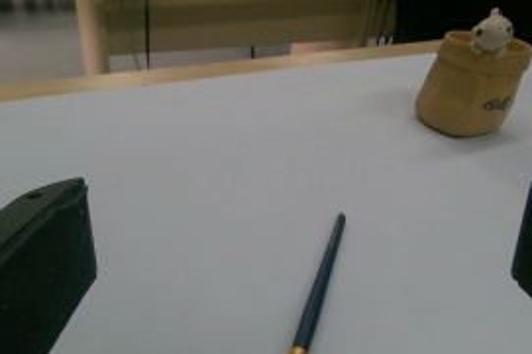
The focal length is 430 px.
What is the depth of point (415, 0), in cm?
151.1
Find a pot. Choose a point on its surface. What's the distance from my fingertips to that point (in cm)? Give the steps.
Where the fingertips would meet: pixel (296, 196), depth ≈ 11.2 cm
Pot: pixel (474, 85), depth ≈ 35.6 cm
Ahead = object depth - fingertip depth = 35.6 - 11.2 = 24.4 cm
Right of the fingertips ≈ 17.1 cm
Down from the fingertips ≈ -8.9 cm
Straight-line distance = √(ahead² + right² + down²) = √(24.4² + 17.1² + (-8.9)²) = 31.1 cm
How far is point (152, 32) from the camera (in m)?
1.566
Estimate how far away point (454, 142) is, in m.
0.375
